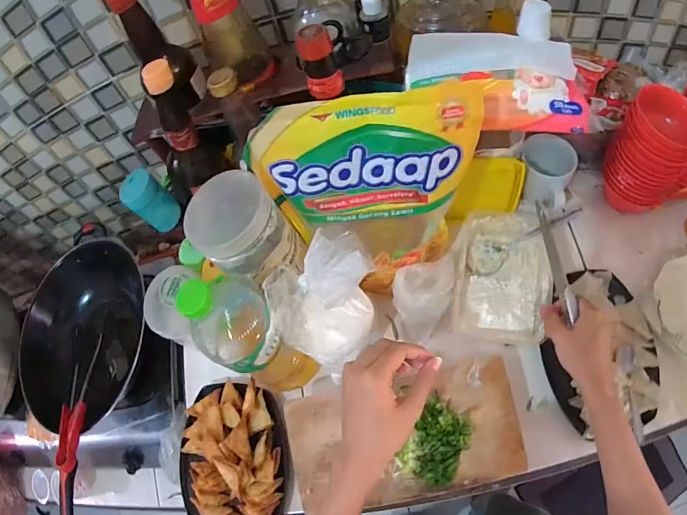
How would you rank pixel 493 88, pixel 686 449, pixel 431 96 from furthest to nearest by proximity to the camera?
1. pixel 686 449
2. pixel 493 88
3. pixel 431 96

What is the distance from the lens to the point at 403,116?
32.9 cm

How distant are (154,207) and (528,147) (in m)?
0.508

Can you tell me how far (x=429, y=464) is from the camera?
15.25 inches

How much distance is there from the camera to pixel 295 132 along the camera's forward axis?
0.347 metres

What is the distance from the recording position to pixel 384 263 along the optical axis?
1.547ft

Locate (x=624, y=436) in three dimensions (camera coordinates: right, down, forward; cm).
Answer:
(25.9, 16.5, 30.9)

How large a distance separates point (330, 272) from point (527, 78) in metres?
0.270

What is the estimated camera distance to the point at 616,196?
1.618ft

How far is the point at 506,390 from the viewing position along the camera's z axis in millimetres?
413

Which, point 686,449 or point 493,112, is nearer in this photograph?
point 493,112

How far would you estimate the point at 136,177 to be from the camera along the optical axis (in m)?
0.483

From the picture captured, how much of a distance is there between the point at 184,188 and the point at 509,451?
481 mm

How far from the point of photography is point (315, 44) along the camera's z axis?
0.363 meters

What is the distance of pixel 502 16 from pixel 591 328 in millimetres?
399

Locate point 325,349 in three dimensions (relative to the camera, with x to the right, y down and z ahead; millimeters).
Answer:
(-20, 96, 446)

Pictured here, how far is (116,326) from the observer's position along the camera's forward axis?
0.689 meters

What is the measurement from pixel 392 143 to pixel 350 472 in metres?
0.280

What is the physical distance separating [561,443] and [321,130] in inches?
17.23

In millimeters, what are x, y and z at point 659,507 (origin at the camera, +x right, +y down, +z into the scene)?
(285, 230, 261)

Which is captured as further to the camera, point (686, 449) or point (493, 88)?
point (686, 449)

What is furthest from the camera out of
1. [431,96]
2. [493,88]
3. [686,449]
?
[686,449]
